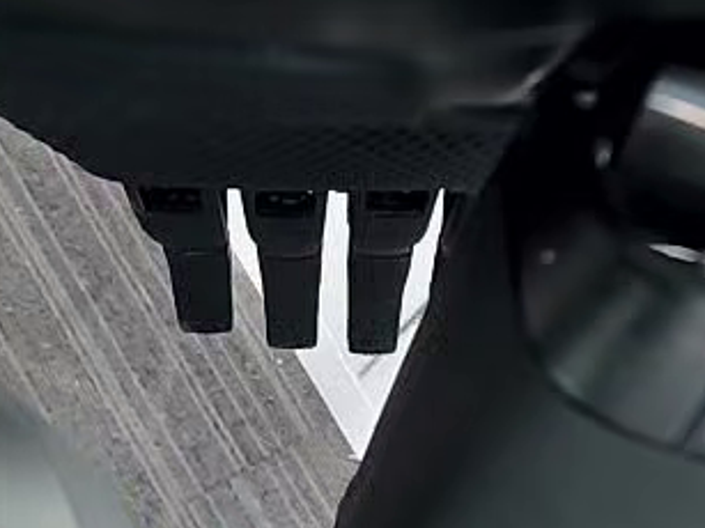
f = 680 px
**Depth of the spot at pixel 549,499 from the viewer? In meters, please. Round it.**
0.04 meters

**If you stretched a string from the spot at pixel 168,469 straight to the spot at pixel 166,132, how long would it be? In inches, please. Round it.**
21 inches

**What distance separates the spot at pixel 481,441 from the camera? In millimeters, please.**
42 millimeters

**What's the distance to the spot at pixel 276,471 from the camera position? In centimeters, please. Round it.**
57 centimeters

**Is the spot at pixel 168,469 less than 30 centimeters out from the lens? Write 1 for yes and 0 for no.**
0

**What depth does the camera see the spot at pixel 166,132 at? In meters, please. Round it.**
0.07 meters

